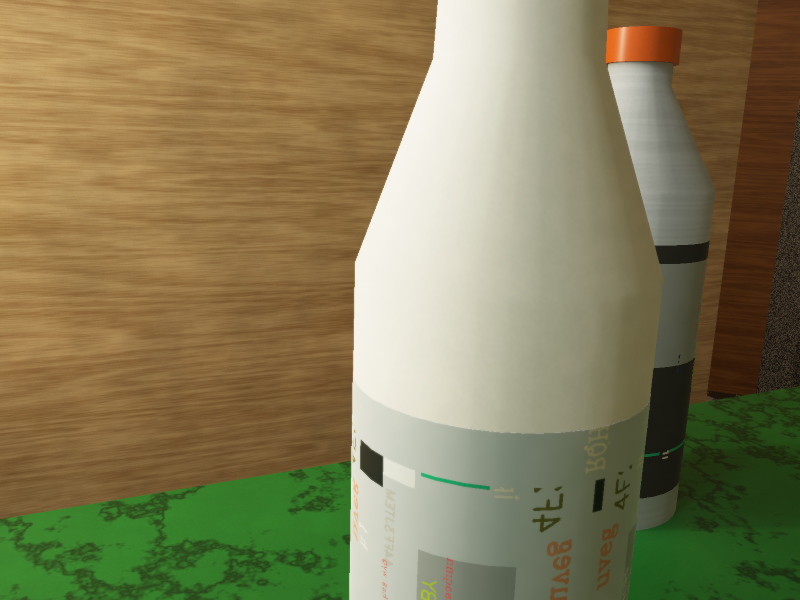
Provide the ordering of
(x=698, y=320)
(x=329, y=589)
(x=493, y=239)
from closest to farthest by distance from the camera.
(x=493, y=239)
(x=329, y=589)
(x=698, y=320)

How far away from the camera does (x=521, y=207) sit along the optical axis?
0.390 feet

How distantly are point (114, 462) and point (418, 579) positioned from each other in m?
0.57

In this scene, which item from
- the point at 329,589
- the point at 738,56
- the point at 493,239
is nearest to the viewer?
the point at 493,239

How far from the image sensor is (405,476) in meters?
0.13

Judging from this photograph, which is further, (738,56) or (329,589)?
(738,56)

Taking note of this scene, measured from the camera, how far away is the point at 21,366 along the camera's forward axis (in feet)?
1.93

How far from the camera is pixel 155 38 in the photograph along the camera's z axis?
57.6 cm

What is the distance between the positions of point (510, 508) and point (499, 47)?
0.257ft

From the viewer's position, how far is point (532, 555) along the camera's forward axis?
0.13 m

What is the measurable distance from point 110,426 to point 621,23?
0.63 metres

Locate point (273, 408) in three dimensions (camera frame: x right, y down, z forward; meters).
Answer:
(-0.119, 0.102, 0.686)

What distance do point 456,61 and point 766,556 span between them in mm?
263

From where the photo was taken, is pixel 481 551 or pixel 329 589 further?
pixel 329 589

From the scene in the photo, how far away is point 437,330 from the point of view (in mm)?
122

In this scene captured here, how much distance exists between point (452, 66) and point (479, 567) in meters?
0.09

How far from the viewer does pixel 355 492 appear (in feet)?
0.49

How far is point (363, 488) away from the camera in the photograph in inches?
5.63

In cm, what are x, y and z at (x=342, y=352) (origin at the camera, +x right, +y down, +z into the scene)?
(-5.5, 5.0, 70.2)

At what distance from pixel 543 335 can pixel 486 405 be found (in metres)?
0.01

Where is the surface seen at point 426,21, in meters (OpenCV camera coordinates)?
(0.024, -0.254, 0.665)

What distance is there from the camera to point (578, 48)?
0.12m

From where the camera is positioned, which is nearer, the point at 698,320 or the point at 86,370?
the point at 698,320
